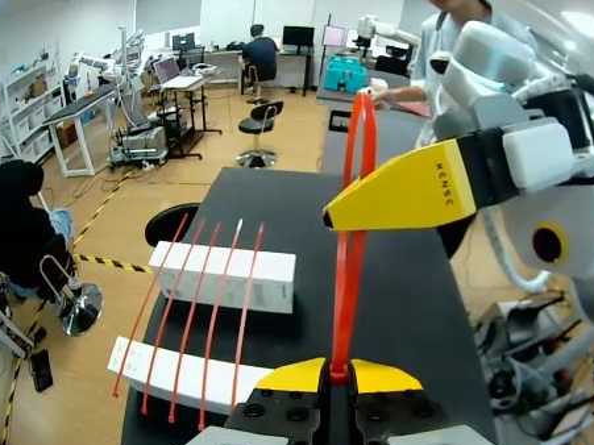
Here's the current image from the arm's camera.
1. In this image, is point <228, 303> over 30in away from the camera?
no
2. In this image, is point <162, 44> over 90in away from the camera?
yes
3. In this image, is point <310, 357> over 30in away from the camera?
no
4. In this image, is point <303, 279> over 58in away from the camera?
no
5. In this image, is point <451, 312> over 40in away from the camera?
no
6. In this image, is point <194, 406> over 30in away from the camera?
no
